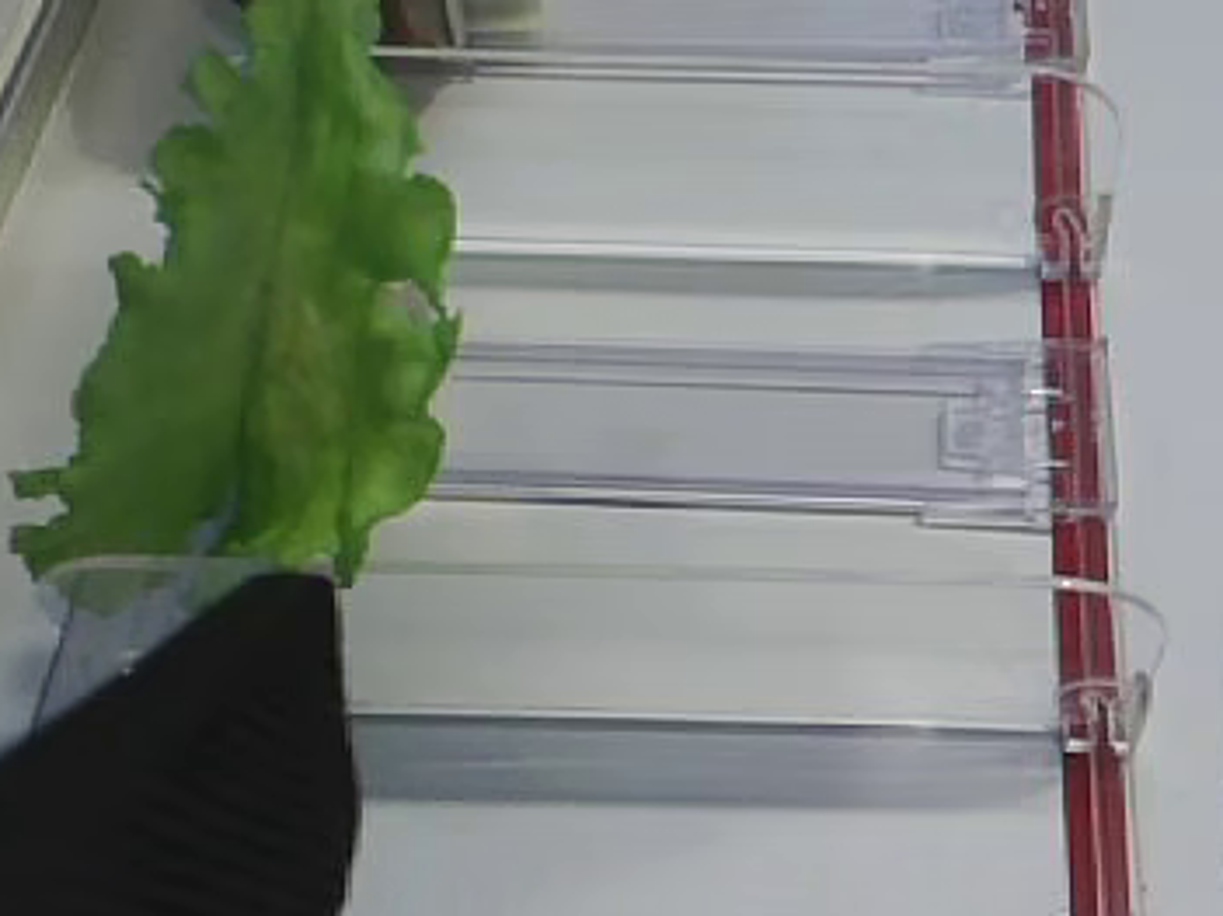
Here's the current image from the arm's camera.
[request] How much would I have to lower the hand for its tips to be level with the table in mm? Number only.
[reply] 172
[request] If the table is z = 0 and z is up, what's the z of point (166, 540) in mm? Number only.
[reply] 46
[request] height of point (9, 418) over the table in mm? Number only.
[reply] 0
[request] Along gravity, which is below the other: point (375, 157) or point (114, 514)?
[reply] point (114, 514)
